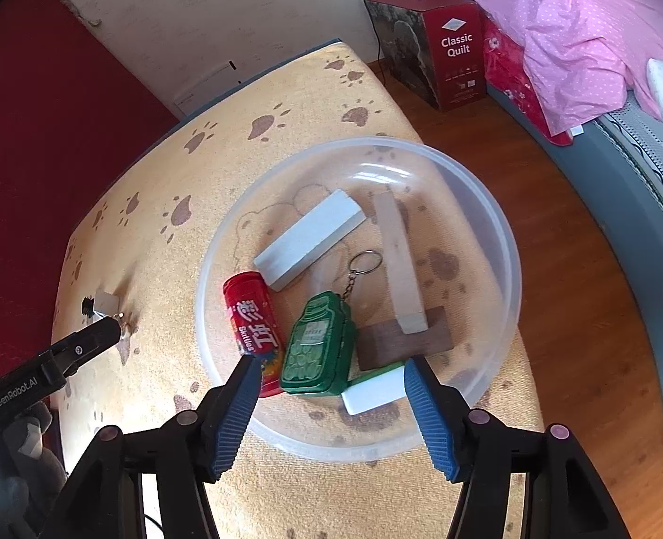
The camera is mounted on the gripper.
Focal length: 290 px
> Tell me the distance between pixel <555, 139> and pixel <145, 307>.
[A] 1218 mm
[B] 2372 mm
[A]
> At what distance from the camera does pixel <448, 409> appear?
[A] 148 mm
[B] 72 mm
[B]
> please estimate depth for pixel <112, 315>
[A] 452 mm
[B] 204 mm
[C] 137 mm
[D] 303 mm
[D]
